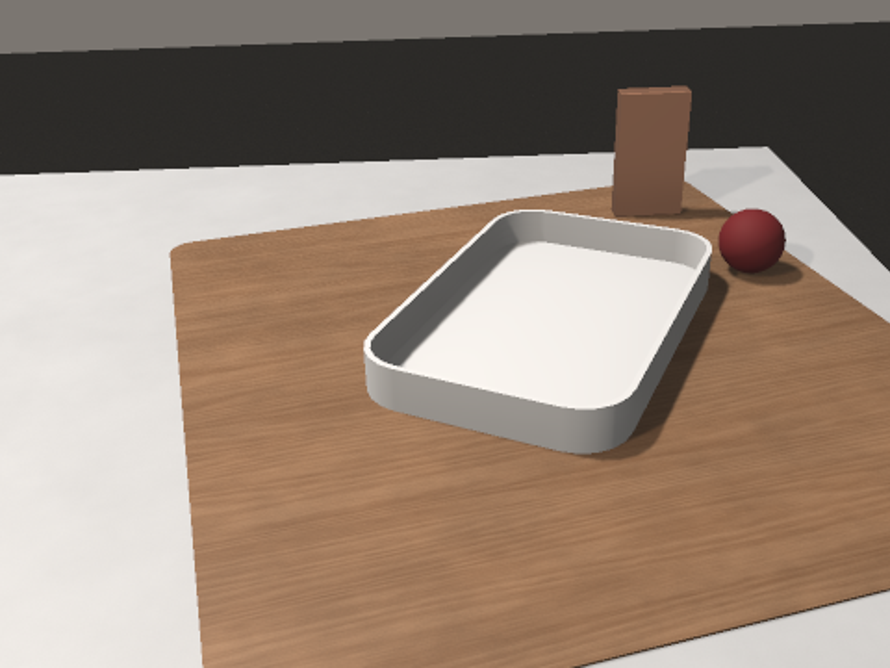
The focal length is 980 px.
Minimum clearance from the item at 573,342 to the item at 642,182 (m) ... 0.061
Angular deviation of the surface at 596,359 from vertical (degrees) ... 90
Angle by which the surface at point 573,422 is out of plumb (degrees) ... 0
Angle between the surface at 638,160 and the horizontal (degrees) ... 90
